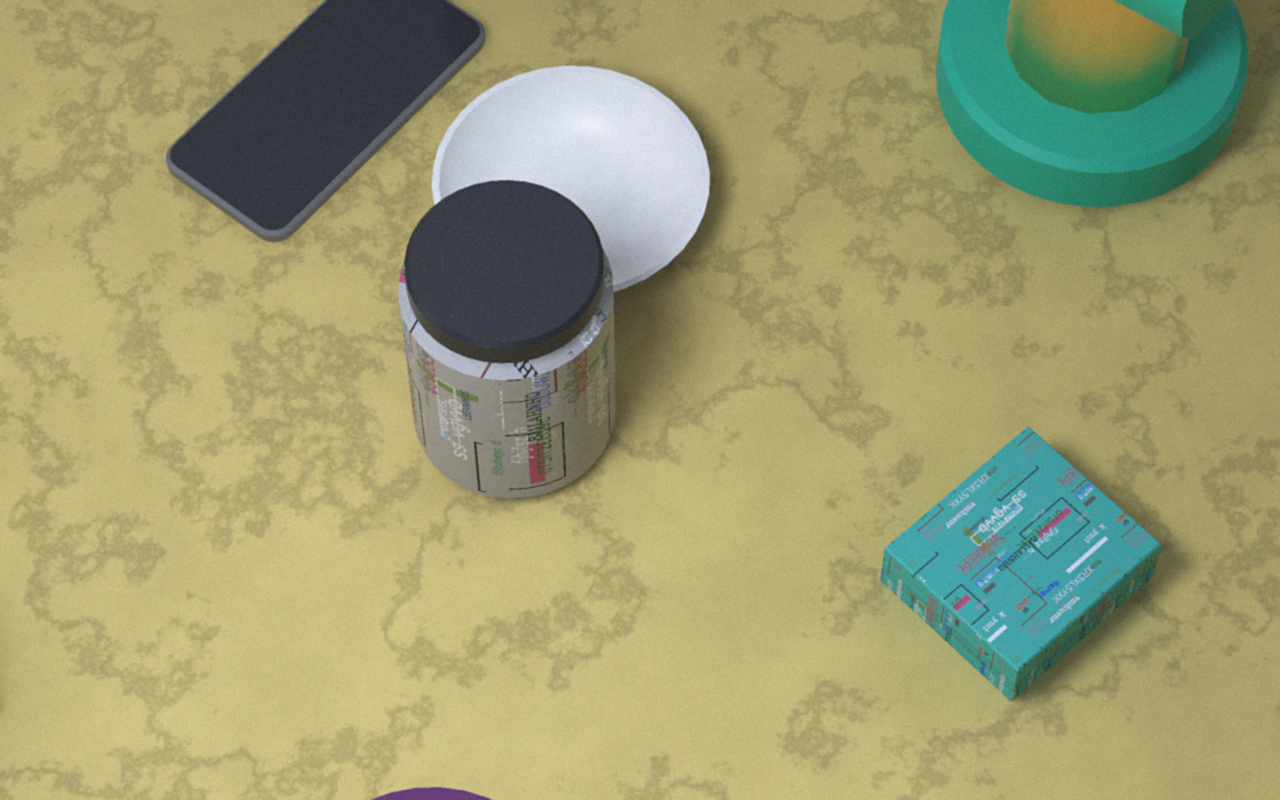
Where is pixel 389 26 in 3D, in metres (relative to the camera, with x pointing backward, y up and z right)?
(-1.559, 0.169, -0.114)

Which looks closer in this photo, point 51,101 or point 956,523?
point 956,523

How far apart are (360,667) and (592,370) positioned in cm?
15.6

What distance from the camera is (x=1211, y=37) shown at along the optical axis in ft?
4.99

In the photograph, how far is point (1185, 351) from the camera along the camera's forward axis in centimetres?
148.1

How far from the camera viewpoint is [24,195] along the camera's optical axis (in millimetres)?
1523

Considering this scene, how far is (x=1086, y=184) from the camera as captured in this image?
149.9 centimetres

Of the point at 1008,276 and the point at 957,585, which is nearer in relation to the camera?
the point at 957,585

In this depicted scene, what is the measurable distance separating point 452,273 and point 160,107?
252 millimetres

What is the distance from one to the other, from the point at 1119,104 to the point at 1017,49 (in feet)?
0.17

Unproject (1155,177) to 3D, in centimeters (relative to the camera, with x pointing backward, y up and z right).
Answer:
(-150.1, 9.7, 22.5)

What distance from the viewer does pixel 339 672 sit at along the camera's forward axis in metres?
1.41

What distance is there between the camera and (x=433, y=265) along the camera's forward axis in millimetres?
1357

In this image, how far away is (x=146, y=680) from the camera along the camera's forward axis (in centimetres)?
140.5

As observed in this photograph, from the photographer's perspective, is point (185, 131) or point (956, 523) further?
point (185, 131)

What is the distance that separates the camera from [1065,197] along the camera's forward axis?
1510mm

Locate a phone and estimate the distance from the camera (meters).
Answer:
[321,108], 1.536 meters

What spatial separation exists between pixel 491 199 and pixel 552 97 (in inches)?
6.55

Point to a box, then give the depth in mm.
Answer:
(1019, 563), 1396 mm
